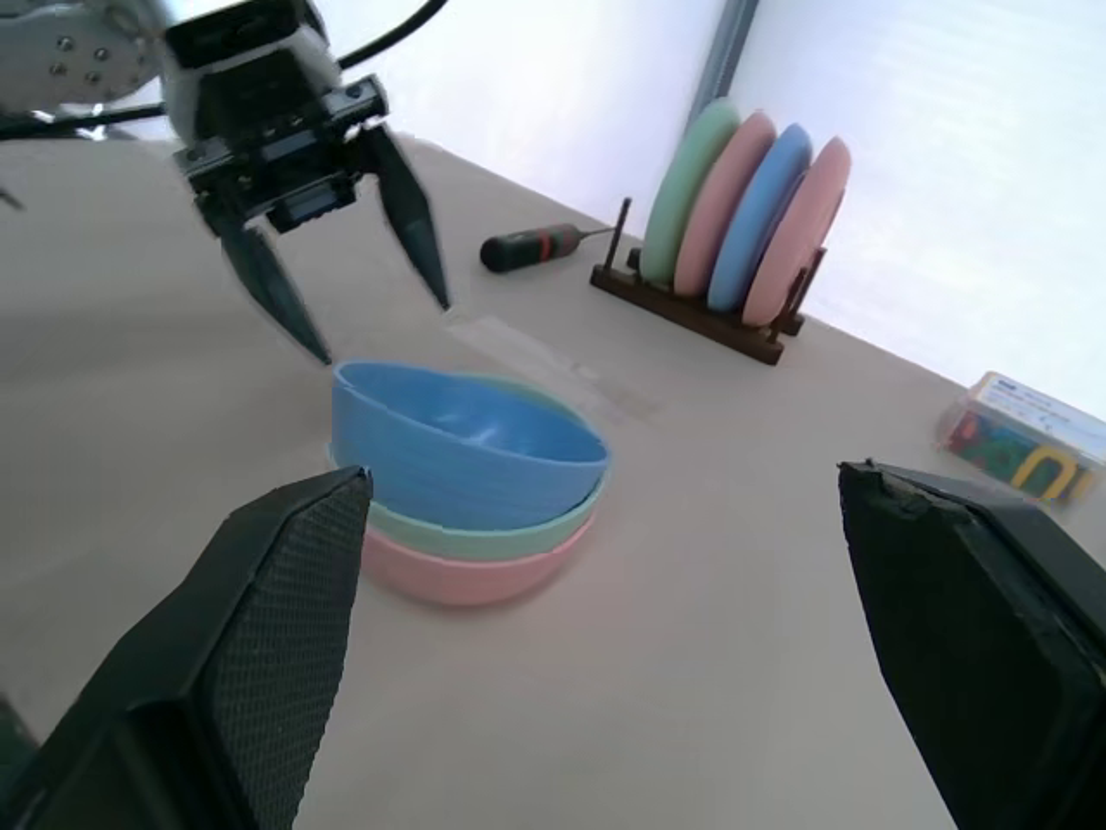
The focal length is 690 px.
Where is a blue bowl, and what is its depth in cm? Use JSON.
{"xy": [462, 453], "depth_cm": 26.5}
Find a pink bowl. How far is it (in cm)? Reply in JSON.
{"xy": [417, 574], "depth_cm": 30.6}
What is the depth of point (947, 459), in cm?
59.4
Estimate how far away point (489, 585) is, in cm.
30.8
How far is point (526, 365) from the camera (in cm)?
54.5
